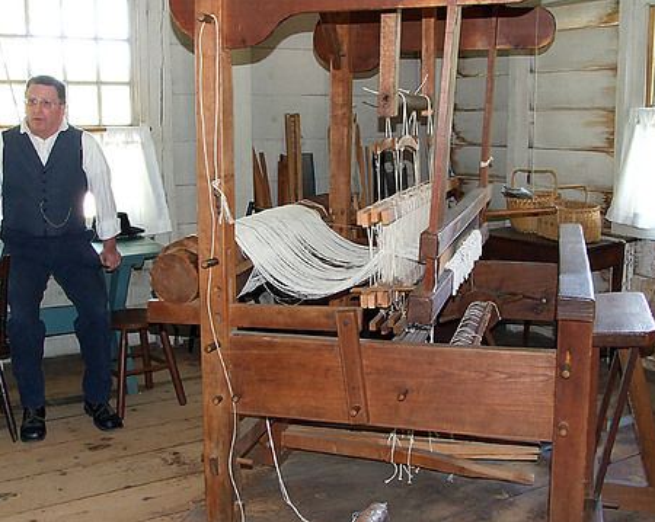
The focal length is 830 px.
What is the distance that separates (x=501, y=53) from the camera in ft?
17.1

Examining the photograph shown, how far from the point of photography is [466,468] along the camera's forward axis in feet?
9.57

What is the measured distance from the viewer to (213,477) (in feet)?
8.17

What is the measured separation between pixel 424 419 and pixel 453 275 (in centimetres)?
42

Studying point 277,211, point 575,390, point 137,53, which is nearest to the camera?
point 575,390

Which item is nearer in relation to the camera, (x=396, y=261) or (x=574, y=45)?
(x=396, y=261)

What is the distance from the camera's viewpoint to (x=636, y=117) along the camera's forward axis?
4.38 m

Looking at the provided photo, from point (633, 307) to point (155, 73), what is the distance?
3.17 m

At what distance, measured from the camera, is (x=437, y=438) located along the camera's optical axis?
10.3 ft

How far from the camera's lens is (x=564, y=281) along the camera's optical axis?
2349 millimetres

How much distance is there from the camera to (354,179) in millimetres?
5297

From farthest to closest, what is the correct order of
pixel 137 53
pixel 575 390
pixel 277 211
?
pixel 137 53
pixel 277 211
pixel 575 390

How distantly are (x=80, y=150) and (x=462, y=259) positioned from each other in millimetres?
1905

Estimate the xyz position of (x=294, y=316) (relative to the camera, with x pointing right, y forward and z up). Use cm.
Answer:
(-9, 239, -16)

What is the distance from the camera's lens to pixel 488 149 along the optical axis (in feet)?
10.9

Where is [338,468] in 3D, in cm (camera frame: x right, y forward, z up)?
(4, 323, -81)

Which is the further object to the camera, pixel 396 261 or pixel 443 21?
pixel 443 21

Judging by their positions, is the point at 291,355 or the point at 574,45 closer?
the point at 291,355

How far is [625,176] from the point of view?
14.5 ft

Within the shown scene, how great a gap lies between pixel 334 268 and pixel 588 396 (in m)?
0.83

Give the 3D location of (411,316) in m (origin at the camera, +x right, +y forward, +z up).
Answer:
(0.21, 2.11, -0.14)

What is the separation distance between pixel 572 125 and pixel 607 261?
93 cm

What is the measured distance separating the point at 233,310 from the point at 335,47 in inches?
43.7
